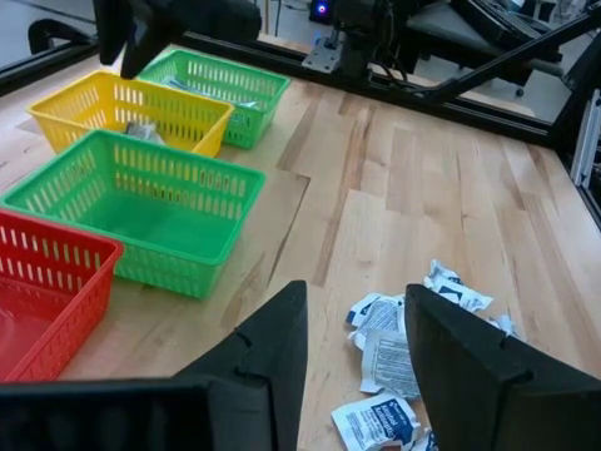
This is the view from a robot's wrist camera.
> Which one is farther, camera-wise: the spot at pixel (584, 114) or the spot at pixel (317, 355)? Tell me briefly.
The spot at pixel (584, 114) is further.
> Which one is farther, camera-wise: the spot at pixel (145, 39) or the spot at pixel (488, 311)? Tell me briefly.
The spot at pixel (488, 311) is further.
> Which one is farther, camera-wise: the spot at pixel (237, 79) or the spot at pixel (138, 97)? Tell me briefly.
The spot at pixel (237, 79) is further.
